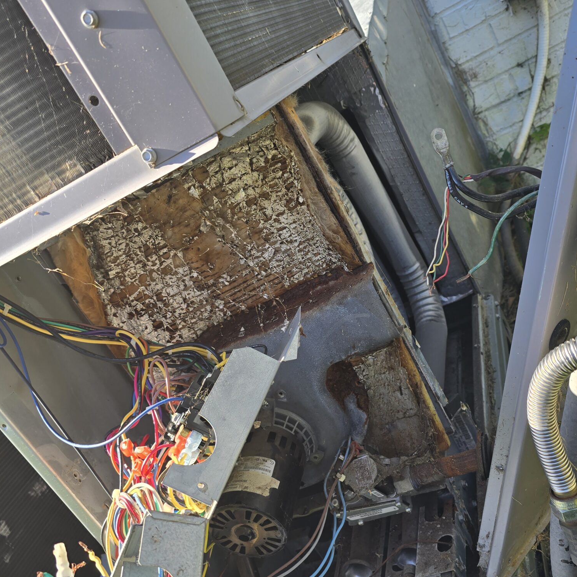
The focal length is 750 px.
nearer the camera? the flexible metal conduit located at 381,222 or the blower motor The blower motor
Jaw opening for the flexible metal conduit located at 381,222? About 5.7 cm
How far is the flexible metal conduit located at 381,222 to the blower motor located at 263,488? About 56.7 cm
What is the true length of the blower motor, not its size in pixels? About 20.2 cm
